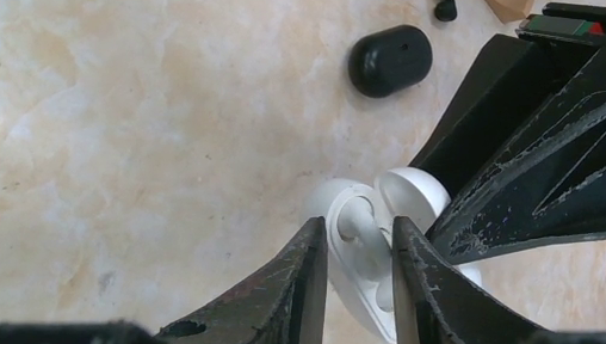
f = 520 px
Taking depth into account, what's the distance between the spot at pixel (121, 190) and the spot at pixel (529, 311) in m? About 0.378 m
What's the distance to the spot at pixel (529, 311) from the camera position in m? About 0.457 m
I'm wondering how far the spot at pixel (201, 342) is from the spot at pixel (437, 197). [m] About 0.097 m
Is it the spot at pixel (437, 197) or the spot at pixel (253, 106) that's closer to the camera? The spot at pixel (437, 197)
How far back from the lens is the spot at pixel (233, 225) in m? About 0.281 m
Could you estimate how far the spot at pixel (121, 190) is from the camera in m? About 0.248 m
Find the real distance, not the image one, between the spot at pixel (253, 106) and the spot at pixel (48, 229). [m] About 0.112 m
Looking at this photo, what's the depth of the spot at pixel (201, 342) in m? About 0.067 m
